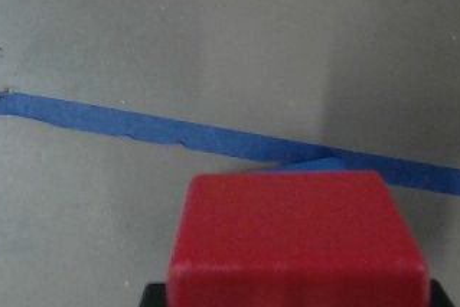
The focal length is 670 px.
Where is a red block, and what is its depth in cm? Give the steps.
Location: (300, 284)
Opposite edges: (167, 297), (427, 297)
Span in the image = 427 − 167 = 260 px
Actual span ≈ 5.1 cm
Distance = focal length × actual span / span in the image = 670 × 5.1 / 260 = 13.1 cm
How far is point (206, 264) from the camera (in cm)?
13.2
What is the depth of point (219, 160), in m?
0.24
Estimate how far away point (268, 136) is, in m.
0.23
